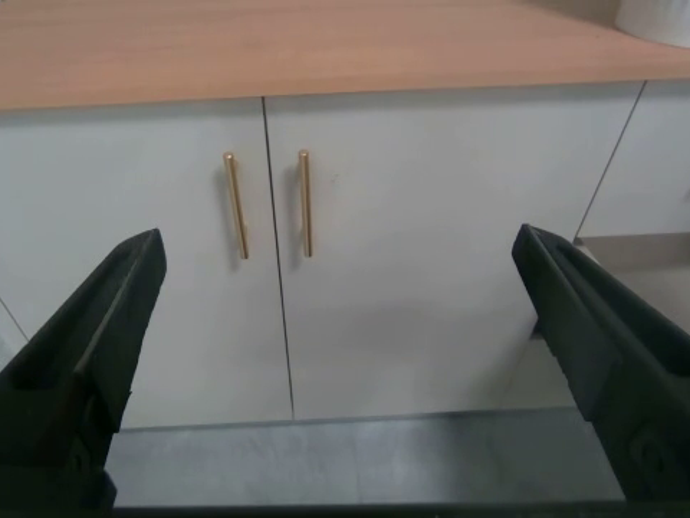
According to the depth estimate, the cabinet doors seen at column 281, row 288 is 0.65 metres from the camera.
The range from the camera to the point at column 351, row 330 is 0.73 metres.
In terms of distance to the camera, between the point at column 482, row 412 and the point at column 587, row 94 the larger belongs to the point at column 482, row 412.
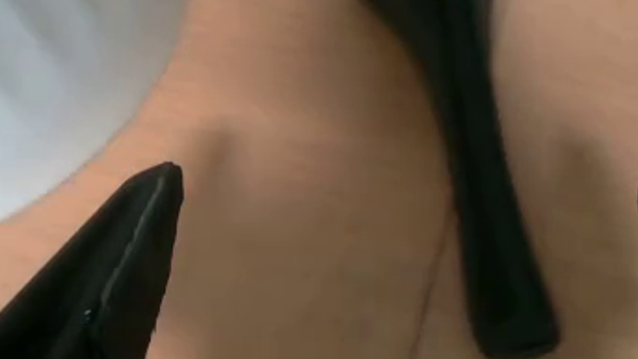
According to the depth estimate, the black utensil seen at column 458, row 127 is 0.17 metres from the camera.
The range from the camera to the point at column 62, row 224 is 0.19 metres.
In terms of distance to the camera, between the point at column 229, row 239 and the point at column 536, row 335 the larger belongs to the point at column 229, row 239.
